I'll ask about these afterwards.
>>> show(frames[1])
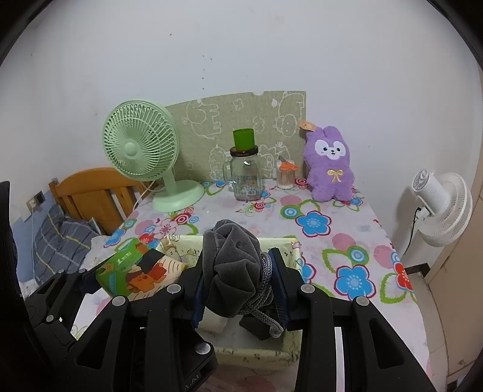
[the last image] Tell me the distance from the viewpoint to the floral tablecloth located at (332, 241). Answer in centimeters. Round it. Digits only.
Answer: 34
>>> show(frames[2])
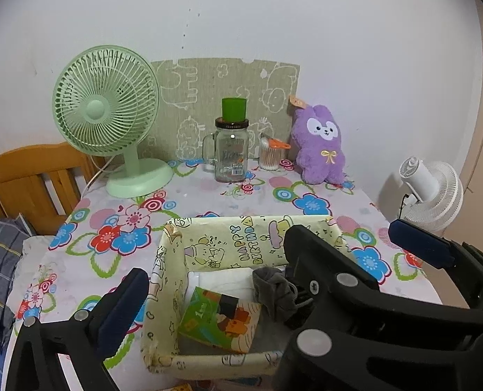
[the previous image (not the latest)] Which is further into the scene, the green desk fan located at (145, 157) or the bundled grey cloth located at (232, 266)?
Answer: green desk fan
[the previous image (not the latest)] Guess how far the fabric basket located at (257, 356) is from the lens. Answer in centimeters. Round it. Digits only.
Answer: 12
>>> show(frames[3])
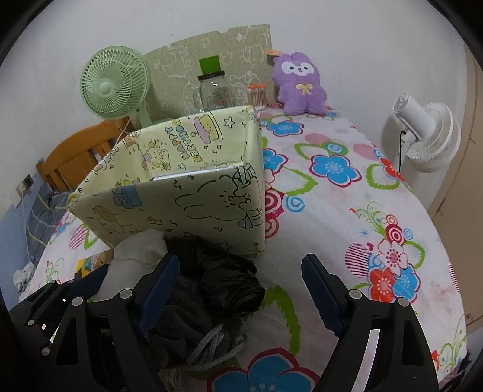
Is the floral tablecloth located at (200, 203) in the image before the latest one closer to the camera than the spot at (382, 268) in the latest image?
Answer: no
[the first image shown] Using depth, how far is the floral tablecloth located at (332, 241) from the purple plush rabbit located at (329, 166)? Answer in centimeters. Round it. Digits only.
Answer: 20
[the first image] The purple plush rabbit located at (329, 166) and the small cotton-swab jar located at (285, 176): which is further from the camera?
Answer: small cotton-swab jar
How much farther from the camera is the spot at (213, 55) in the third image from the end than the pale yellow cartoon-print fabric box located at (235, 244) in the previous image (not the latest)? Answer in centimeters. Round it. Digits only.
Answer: 16
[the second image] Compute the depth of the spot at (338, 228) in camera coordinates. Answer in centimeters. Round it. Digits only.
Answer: 23
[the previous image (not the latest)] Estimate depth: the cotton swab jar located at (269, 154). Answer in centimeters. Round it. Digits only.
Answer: 54
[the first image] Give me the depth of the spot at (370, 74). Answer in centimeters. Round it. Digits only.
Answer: 35
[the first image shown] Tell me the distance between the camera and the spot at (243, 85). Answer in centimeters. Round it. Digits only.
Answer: 46
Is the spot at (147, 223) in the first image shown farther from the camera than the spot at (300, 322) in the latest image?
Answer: yes
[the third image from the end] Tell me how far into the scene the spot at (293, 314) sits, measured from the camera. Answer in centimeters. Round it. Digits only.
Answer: 6
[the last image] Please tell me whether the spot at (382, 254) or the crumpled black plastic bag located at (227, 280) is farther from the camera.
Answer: spot at (382, 254)
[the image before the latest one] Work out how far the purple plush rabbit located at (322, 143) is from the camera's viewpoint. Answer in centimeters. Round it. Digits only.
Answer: 49
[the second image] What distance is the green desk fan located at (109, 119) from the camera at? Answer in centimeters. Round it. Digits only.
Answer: 30
